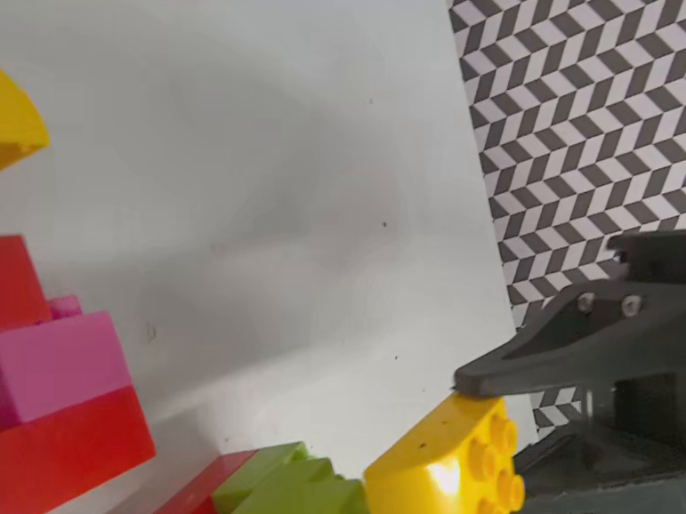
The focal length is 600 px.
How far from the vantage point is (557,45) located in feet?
2.269

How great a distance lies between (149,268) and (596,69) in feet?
1.966

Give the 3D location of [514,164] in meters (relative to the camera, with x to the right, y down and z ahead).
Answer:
(0.206, -0.095, 0.720)

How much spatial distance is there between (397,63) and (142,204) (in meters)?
0.330

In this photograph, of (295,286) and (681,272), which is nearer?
(681,272)

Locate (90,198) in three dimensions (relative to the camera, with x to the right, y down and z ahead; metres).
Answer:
(-0.081, -0.015, 0.209)

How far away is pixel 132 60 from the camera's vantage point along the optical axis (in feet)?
0.804

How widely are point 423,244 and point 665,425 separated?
0.291m

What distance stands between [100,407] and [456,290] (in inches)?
15.80

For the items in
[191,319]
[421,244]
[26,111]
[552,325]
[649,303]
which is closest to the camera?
[26,111]

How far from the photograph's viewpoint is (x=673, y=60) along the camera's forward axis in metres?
0.639

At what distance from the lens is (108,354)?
15.9cm

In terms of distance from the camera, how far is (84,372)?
0.151m

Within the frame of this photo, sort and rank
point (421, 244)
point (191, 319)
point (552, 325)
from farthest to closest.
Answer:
point (421, 244) → point (191, 319) → point (552, 325)

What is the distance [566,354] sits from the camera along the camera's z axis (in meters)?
0.170

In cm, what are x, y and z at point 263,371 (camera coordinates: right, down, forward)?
(-3.4, 4.9, 26.3)

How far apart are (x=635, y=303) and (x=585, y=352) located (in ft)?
0.108

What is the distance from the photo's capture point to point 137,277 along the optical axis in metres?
0.216

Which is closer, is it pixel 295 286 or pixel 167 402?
pixel 167 402

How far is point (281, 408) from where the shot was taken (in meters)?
0.267

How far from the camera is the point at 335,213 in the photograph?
1.176 ft

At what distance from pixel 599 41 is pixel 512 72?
0.094m

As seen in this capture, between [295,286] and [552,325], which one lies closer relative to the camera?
[552,325]
